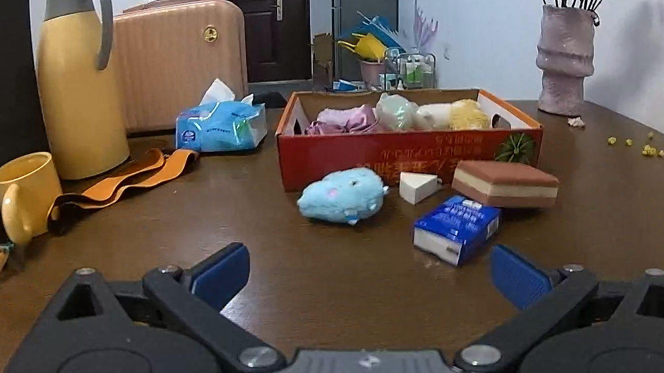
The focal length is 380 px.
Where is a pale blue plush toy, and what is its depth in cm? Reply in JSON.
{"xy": [341, 196], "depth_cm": 36.6}
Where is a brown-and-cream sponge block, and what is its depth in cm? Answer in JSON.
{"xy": [505, 183], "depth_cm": 35.5}
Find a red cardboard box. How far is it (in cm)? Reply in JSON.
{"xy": [409, 151], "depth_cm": 43.9}
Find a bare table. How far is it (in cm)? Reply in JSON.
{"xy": [322, 271], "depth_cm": 31.0}
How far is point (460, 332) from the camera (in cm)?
24.2
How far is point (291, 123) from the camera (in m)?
0.503
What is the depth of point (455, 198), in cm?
37.4
